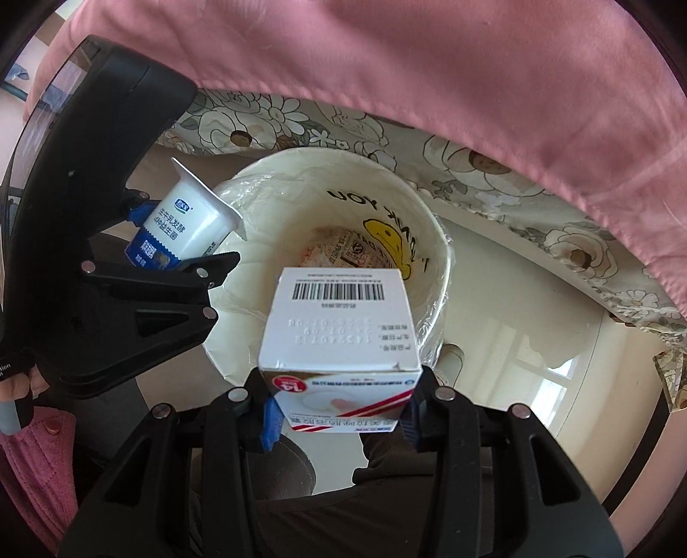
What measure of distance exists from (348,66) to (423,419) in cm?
15.3

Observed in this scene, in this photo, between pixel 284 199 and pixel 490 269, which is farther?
pixel 490 269

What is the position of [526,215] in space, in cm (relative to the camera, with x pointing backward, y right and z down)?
(-17.0, 15.0, -5.3)

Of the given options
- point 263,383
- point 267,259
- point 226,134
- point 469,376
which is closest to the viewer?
point 263,383

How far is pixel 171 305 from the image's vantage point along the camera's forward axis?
0.09 meters

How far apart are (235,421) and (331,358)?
0.04 meters

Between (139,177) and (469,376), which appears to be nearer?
(469,376)

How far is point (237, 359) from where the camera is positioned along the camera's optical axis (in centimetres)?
25.1

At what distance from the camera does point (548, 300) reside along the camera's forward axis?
0.47 m

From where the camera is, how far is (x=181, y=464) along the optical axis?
5.3cm

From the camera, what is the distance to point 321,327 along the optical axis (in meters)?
0.08

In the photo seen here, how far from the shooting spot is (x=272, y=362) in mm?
69

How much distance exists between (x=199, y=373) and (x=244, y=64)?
621 mm

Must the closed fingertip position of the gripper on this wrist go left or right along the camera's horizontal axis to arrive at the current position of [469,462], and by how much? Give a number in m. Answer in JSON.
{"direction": "right", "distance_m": 0.029}

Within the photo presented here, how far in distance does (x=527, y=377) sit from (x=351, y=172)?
576mm

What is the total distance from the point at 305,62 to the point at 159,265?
133 millimetres

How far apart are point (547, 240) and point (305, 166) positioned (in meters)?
0.26

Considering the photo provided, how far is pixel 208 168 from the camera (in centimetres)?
57.1

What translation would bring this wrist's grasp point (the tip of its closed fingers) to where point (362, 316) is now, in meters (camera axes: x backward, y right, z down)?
(0.051, 0.005, -0.026)

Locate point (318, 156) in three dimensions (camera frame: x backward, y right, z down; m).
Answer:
(-0.238, -0.022, -0.122)

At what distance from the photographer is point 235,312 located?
0.940ft

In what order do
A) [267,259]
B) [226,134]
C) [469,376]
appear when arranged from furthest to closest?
[469,376] > [267,259] > [226,134]

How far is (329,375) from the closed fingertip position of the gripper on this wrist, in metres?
0.06

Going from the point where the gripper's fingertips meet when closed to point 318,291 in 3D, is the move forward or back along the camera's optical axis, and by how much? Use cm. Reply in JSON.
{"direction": "back", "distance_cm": 4.4}

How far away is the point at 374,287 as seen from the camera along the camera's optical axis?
86 millimetres

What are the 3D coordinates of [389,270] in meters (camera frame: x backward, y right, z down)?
(-0.091, 0.017, -0.004)
